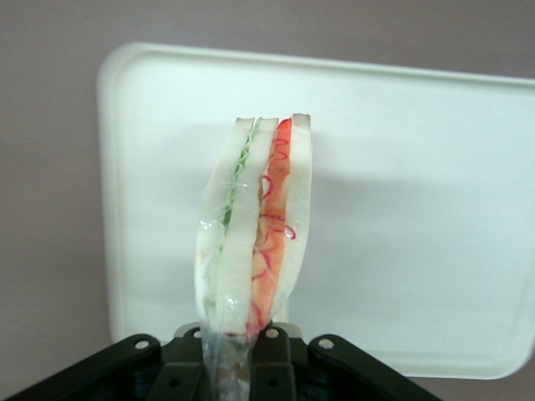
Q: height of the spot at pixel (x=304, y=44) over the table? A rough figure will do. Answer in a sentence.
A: Relative to the table, the height of the spot at pixel (x=304, y=44) is 0.00 m.
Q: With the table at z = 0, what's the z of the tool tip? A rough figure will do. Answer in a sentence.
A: To bring its tips level with the table, the hand must descend 0.11 m.
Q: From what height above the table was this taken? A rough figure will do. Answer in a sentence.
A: The camera is 0.26 m above the table.
